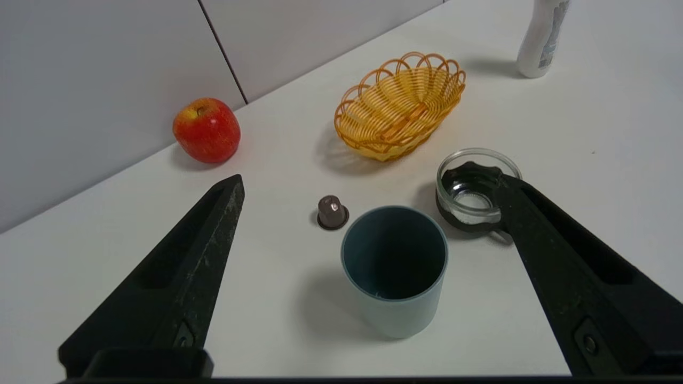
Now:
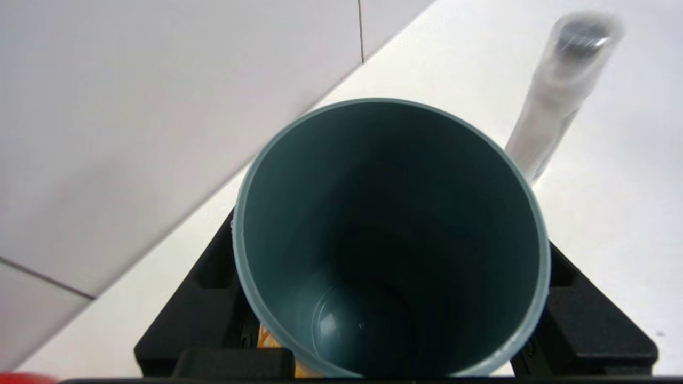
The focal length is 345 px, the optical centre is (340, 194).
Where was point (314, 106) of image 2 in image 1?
[402, 24]
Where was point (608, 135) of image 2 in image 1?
[621, 54]
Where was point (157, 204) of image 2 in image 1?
[293, 55]
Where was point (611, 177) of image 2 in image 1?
[608, 77]
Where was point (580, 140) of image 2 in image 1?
[595, 55]
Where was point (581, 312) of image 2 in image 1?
on the gripper
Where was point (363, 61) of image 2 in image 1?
[443, 2]
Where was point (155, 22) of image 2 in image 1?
out of view
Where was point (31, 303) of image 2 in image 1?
[223, 88]
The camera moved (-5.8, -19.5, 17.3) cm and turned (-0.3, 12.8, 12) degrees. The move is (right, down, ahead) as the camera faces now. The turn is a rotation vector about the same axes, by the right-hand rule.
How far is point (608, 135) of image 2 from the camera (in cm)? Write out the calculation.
In image 1: (621, 54)
Lens distortion: small
Without the rotation = (621, 54) rotated by (0.3, -12.8, -12) degrees = (483, 29)
Disparity in x = 483 - 608 = -125 px
Pixels from centre = 483 - 340 = 143 px
Depth = (focal length * move right - pixels from centre * move ahead) / disparity = (345 * (-5.8) - 143 * 17.3) / (-125) = (-2001 - 2473.9) / (-125) = -4474.9 / (-125) = 35.8 cm
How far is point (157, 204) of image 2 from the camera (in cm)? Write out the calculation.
In image 1: (293, 55)
Lens distortion: small
Without the rotation = (293, 55) rotated by (0.3, -12.8, -12) degrees = (180, 65)
Disparity in y = 65 - 204 = -139 px
Pixels from centre = 65 - 194 = -129 px
Depth = (focal length * move down - pixels from centre * move ahead) / disparity = (345 * (-19.5) - (-129) * 17.3) / (-139) = (-6727.5 - (-2231.7)) / (-139) = -4495.8 / (-139) = 32.3 cm
